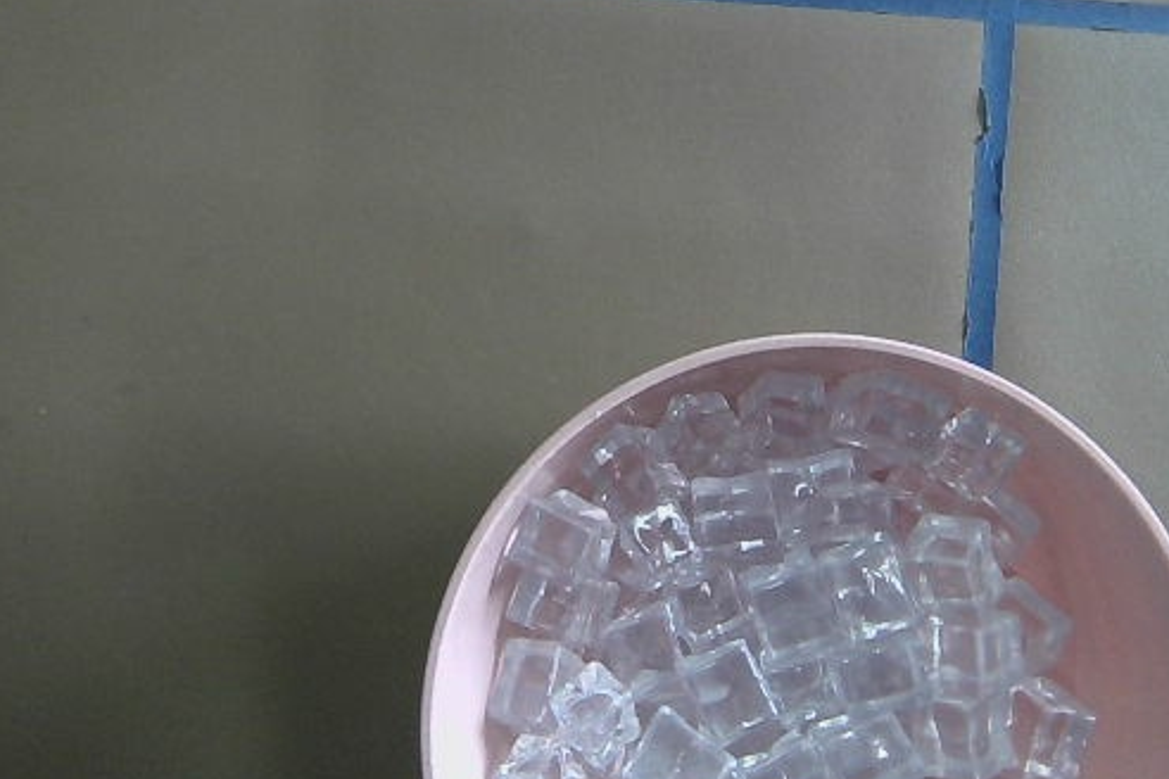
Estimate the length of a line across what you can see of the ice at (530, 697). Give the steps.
Real size ≈ 2.5 cm
Opposite edges: (522, 729), (546, 643)
Apparent size = √((546 − 522)² + (729 − 643)²) = 89 px
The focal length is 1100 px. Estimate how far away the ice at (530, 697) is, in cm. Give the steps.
Distance from the camera = focal length × real size ÷ apparent size = 1100 × 2.5 ÷ 89 = 30.9 cm
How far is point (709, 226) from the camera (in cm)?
38.0
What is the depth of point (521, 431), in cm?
37.8
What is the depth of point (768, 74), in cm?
38.1
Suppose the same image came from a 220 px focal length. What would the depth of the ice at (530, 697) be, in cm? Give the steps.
Distance from the camera = focal length × real size ÷ apparent size = 220 × 2.5 ÷ 89 = 6.2 cm
